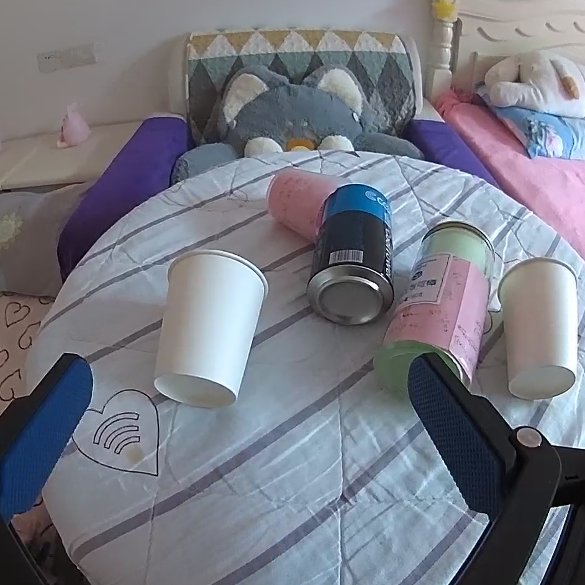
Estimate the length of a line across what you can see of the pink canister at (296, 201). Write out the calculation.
Physical size ≈ 5.8 cm
Endpoints: (285, 227), (310, 172)
Size in pixels = √((310 - 285)² + (227 - 172)²) = 60 px
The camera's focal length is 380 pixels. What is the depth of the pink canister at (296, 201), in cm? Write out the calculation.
Depth = focal length · physical size / size in pixels = 380 · 5.8 / 60 = 36.7 cm
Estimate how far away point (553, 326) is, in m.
0.193
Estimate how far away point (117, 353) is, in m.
0.273
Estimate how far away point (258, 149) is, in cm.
91.6
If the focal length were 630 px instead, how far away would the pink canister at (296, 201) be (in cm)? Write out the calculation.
Depth = focal length · physical size / size in pixels = 630 · 5.8 / 60 = 60.9 cm
